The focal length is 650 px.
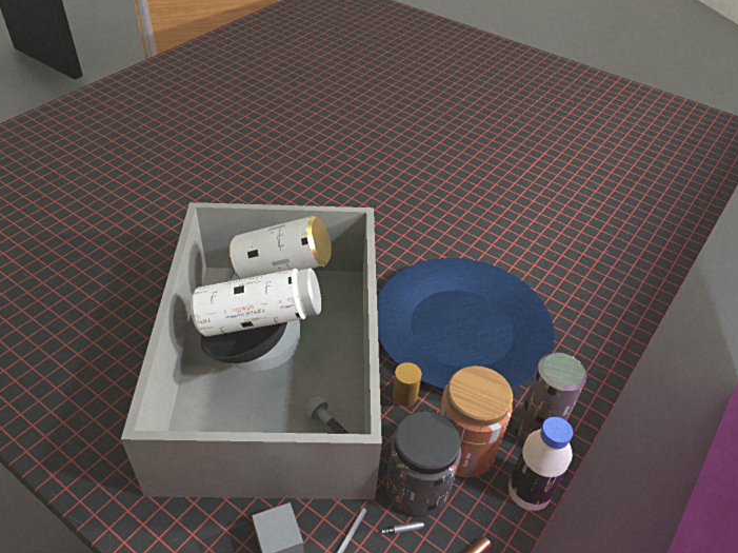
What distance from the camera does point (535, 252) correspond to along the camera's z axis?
41.64 inches

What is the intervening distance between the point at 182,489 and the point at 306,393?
193 mm

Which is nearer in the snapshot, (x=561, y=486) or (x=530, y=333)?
(x=561, y=486)

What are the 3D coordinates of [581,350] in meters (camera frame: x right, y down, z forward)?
(0.298, 0.104, 0.914)

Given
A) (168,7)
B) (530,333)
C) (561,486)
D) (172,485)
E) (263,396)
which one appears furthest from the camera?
(168,7)

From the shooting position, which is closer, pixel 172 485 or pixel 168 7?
pixel 172 485

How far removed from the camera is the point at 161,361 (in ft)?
2.456

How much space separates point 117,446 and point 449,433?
396mm

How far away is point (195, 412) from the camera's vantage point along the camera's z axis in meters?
0.806

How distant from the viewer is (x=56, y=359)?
33.68 inches

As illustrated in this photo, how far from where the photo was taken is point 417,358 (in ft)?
2.869

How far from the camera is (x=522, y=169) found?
1224mm

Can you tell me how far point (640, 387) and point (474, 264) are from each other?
3.373 feet

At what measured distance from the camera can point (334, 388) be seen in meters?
0.843

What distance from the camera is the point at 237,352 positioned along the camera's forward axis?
83.7 cm

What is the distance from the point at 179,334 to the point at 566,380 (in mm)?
476

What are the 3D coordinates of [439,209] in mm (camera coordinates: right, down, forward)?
(122, -116, 1125)

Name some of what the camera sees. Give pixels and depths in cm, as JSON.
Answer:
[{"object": "bolt", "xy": [321, 412], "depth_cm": 79.2}, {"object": "plate", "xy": [463, 320], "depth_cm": 93.7}, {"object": "cylinder", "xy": [406, 383], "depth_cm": 79.9}, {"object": "block", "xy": [278, 536], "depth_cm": 66.7}]
